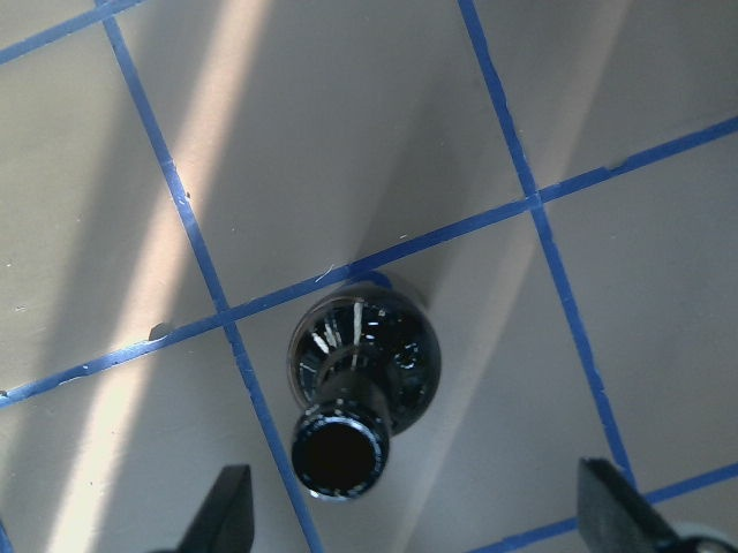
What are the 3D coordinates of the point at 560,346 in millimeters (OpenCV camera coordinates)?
(135, 54, 389)

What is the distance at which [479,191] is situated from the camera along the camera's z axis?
382mm

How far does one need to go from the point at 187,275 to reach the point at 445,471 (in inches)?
9.60

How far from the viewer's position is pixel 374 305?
0.234 meters

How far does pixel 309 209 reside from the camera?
390 mm

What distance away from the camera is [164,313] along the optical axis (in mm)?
402

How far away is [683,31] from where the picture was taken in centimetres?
36.5

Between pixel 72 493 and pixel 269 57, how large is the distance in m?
0.370

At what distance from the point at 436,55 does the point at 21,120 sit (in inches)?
12.20

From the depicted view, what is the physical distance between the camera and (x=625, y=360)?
0.387 m

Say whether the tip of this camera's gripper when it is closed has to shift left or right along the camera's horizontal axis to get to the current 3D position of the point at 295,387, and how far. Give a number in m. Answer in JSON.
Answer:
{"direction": "left", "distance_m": 0.048}

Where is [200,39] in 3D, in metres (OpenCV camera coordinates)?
(-0.127, -0.168, 0.383)

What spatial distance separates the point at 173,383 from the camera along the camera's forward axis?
1.334 ft

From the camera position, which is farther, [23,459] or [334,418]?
[23,459]

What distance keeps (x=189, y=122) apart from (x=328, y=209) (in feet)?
0.390

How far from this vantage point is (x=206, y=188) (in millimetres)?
392

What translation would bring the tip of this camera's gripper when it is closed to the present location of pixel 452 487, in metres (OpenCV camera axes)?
(0.047, 0.103, 0.243)

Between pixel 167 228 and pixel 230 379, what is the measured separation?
0.402ft

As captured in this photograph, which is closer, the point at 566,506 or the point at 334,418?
the point at 334,418

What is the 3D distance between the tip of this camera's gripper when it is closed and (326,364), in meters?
0.072

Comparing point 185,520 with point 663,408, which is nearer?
point 663,408

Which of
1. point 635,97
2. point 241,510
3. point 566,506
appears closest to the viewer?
point 241,510

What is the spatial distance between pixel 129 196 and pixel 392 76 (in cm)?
21.2

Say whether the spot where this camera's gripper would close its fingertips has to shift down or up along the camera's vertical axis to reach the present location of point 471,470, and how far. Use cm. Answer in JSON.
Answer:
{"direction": "down", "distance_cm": 8.9}

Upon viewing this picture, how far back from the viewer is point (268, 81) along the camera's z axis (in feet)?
1.256

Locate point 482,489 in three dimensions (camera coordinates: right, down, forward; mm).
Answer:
(80, 163, 402)

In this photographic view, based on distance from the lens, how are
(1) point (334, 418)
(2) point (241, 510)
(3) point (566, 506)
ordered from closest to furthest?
(2) point (241, 510) → (1) point (334, 418) → (3) point (566, 506)
